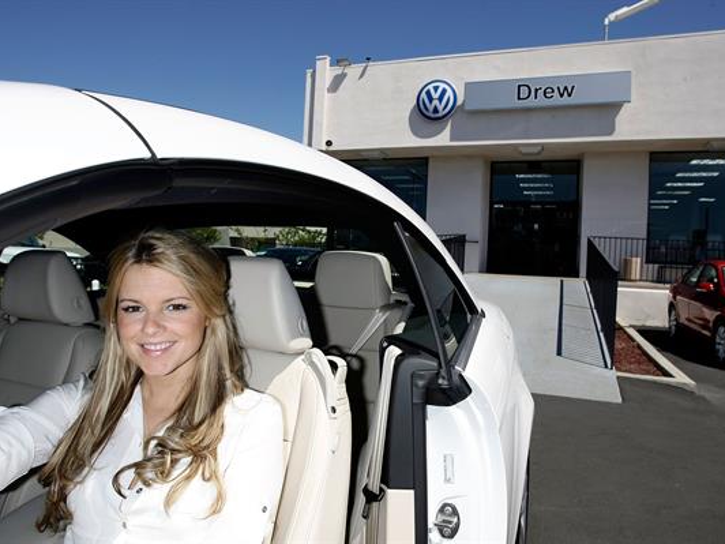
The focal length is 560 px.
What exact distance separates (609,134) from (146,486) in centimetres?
1526

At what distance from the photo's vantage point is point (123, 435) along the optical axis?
1.56 meters

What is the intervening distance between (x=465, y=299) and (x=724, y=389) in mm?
6040

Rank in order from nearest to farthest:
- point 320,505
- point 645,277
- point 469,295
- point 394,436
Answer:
1. point 320,505
2. point 394,436
3. point 469,295
4. point 645,277

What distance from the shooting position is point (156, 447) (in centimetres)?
146

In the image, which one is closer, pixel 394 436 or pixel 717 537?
pixel 394 436

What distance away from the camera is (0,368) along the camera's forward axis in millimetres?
2698

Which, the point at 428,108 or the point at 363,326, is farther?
the point at 428,108

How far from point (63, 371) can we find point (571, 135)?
14.5 metres

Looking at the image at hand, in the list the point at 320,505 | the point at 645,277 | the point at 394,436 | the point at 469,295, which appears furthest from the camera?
the point at 645,277

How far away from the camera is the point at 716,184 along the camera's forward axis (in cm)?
1585

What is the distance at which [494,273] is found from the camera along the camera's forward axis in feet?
58.2

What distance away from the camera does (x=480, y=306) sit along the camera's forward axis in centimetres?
325

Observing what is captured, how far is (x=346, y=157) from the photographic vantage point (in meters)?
17.9

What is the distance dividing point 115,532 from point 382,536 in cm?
78

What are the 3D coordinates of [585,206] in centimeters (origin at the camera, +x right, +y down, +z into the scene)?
(636, -187, 1598)

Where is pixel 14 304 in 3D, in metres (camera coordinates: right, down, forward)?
(-1.71, 0.16, 2.77)

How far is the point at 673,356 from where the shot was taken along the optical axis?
9409mm

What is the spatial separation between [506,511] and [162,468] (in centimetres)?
110

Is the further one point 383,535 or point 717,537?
point 717,537

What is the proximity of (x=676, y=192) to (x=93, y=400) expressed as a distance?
17.5 meters

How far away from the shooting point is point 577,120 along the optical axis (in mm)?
14634

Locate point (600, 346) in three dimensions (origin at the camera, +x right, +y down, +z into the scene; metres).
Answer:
(3.70, 1.17, 8.73)
